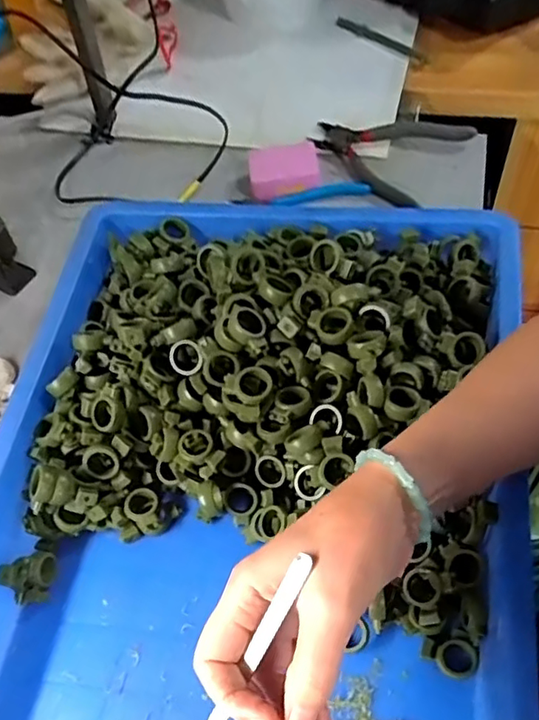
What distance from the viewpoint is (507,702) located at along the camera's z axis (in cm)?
27.8

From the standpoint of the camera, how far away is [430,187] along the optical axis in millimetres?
741

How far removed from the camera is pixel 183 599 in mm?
393

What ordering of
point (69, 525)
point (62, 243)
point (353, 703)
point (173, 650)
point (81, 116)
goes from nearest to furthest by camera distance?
point (353, 703)
point (173, 650)
point (69, 525)
point (62, 243)
point (81, 116)

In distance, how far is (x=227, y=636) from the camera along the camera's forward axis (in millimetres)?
246

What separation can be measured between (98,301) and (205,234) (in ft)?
0.383

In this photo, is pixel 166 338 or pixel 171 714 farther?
pixel 166 338

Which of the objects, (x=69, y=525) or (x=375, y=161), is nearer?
(x=69, y=525)

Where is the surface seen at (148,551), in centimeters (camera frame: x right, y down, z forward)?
(-9.5, 15.0, 42.3)

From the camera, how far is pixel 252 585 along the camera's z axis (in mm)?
250

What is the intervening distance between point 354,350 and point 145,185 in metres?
0.474

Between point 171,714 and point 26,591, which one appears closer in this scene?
point 171,714

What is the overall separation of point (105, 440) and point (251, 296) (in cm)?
15.4

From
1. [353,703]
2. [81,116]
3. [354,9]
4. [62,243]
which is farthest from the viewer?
[354,9]

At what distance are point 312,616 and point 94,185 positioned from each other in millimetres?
661

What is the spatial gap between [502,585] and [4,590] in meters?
0.342

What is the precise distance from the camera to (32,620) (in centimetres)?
39.5

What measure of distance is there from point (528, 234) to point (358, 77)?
32.6cm

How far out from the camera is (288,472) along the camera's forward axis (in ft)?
1.383

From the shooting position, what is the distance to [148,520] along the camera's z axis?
0.427 metres

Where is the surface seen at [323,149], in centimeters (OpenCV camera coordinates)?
(6.3, -22.0, 74.6)

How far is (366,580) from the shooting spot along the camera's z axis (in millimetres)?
238

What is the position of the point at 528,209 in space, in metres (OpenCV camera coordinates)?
(0.372, -0.194, 0.893)
